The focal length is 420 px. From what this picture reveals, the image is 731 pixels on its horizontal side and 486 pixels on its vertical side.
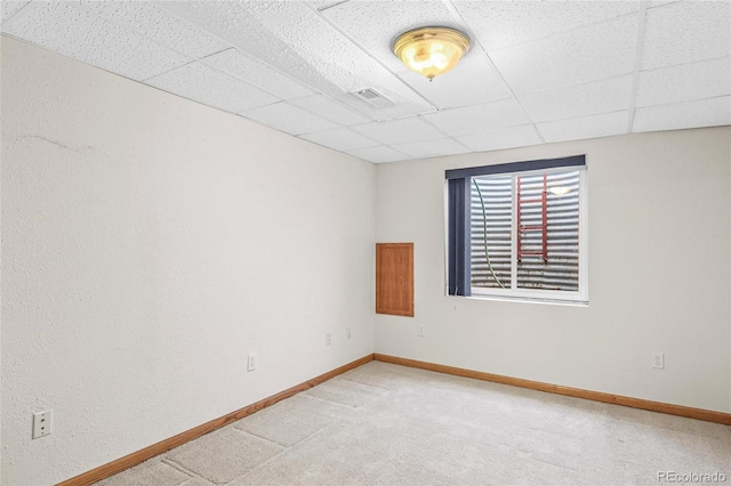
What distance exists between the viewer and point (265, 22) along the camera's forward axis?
1926 mm

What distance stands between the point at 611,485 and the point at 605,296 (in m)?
1.79

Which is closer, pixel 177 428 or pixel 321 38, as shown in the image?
pixel 321 38

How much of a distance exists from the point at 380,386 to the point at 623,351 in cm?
217

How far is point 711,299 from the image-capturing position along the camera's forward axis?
3.38m

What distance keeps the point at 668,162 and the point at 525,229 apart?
159cm

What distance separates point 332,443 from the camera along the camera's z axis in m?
2.91

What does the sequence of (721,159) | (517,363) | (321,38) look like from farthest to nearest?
(517,363)
(721,159)
(321,38)

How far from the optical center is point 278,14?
6.09 ft

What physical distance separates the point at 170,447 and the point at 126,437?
1.08 feet

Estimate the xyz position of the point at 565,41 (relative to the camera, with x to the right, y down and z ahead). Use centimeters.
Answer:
(97, -98, 206)

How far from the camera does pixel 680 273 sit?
11.4 feet

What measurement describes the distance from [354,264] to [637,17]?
3408mm

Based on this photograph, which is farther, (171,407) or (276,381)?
(276,381)

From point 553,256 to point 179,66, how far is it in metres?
4.11

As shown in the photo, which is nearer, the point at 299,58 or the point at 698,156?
the point at 299,58

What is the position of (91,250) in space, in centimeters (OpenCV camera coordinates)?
(-156, 4, 242)

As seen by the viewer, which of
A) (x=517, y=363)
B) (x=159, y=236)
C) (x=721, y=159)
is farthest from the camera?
(x=517, y=363)

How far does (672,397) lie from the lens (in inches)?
137

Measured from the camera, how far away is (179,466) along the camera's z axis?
2.59m

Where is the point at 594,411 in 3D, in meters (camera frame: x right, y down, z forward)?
(1.90, 1.40, 3.51)

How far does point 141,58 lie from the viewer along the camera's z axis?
2305mm

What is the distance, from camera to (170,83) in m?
2.65
